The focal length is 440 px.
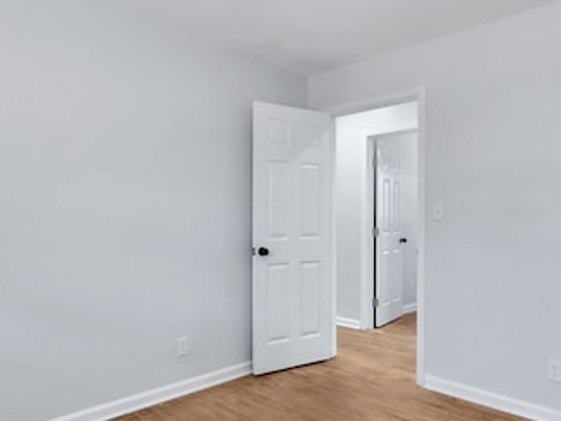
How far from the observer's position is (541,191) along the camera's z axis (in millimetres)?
2952

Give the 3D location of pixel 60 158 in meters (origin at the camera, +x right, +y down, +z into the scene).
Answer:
(-1.27, -0.29, 2.41)

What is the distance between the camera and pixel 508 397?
3.01m

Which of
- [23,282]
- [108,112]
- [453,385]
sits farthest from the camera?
[453,385]

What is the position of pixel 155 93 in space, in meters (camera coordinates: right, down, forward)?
(-0.86, -0.78, 2.91)

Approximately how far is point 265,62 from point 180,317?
2174mm

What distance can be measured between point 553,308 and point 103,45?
3.18m

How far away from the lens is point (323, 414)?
2.81m

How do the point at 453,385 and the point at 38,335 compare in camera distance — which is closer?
the point at 38,335

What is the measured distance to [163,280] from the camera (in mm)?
2925

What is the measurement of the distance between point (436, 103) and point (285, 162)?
3.81 feet

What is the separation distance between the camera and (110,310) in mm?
2622

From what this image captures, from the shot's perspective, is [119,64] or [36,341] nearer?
[36,341]

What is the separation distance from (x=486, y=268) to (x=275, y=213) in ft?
4.95

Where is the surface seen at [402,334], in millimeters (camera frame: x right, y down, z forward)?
(1241, 1313, 4812)

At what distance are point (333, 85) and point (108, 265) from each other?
2483 millimetres

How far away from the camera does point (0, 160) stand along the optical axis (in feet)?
7.12

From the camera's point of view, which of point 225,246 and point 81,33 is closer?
point 81,33

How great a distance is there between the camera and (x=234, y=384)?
10.7 ft

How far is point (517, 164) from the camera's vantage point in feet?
9.98

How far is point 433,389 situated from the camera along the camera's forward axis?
10.9ft

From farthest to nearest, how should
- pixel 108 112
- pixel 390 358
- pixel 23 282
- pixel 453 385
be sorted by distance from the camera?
pixel 390 358 → pixel 453 385 → pixel 108 112 → pixel 23 282

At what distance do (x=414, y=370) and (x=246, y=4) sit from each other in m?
3.03
